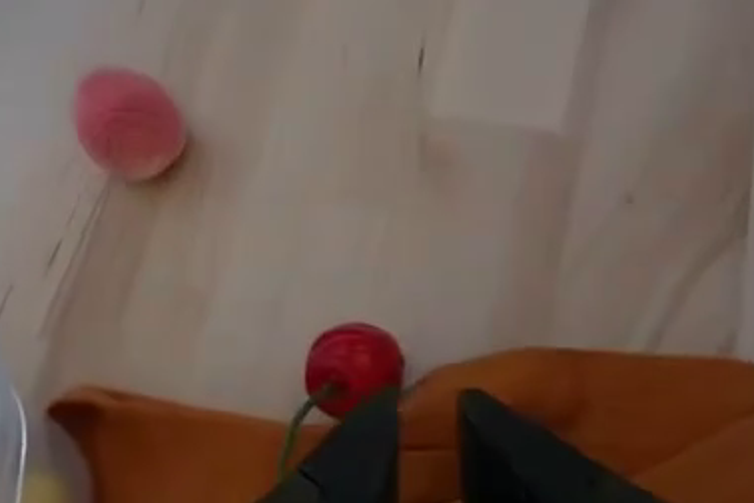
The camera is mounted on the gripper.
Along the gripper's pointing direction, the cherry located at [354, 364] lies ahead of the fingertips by 0.044 m.
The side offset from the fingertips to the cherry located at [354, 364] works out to 0.014 m to the left.
